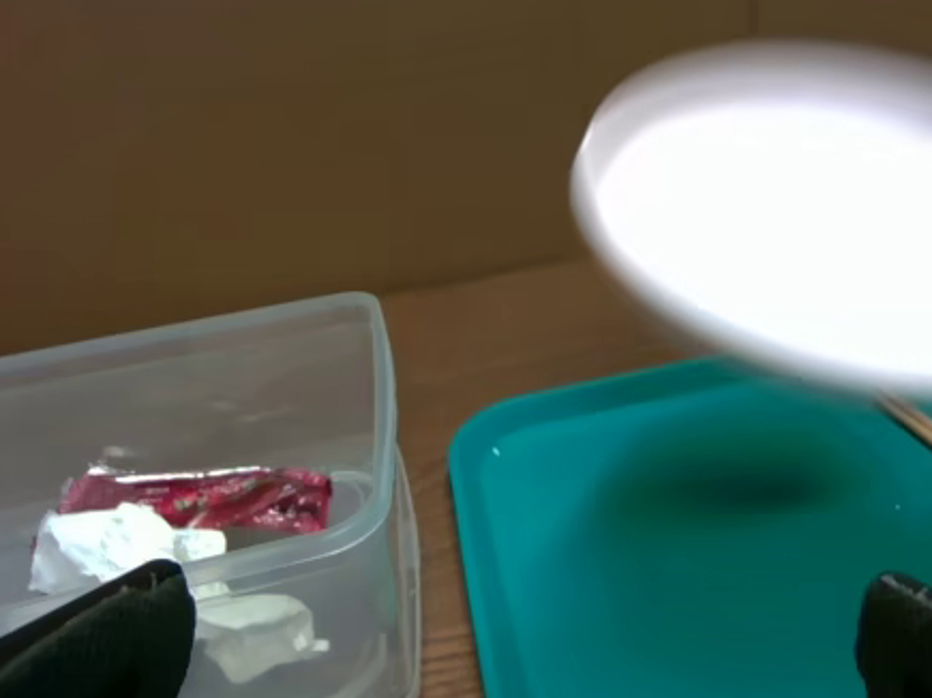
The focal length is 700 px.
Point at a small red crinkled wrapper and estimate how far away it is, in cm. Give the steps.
Location: (249, 497)
Edge pixels: (66, 490), (329, 502)
Size in pixels = √((329 - 66)² + (502 - 490)²) = 263 px
Real size ≈ 11.7 cm
Depth = focal length × real size / size in pixels = 700 × 11.7 / 263 = 31.1 cm
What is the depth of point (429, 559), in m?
0.331
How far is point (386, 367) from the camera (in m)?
0.285
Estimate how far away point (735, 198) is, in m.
0.274
